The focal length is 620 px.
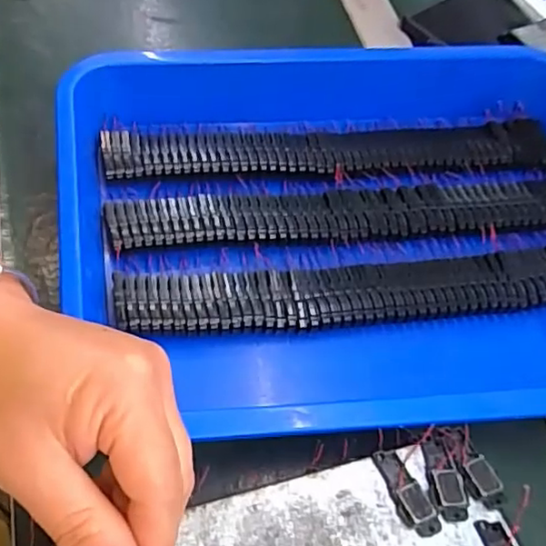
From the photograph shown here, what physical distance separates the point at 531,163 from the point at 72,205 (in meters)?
0.317

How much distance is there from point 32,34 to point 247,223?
0.825ft

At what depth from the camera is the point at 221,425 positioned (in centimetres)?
28.7

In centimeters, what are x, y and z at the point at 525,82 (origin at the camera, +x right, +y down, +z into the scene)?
(16.4, -12.9, 47.5)

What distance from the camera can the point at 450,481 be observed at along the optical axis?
30.3 cm

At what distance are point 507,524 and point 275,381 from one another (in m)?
0.127

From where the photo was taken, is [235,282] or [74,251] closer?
[74,251]

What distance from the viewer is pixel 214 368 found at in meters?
0.346

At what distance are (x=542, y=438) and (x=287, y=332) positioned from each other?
149mm

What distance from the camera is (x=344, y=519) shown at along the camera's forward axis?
284 millimetres

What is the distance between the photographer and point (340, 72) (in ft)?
1.487

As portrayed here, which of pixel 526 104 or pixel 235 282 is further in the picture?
pixel 526 104

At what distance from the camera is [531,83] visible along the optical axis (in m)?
0.473

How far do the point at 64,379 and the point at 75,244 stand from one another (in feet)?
0.537

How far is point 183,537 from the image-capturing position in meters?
0.262

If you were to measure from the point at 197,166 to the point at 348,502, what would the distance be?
22.7 cm

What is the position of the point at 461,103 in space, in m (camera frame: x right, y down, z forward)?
(0.129, -0.122, 0.493)

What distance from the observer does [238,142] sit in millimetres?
424

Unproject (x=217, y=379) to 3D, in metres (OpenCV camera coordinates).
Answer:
(-0.034, 0.060, 0.345)

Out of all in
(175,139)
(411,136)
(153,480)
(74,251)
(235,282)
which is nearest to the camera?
(153,480)

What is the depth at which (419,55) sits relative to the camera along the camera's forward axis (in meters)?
0.463

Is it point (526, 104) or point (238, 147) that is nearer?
point (238, 147)

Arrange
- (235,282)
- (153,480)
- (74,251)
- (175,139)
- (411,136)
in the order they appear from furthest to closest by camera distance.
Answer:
(411,136) → (175,139) → (235,282) → (74,251) → (153,480)
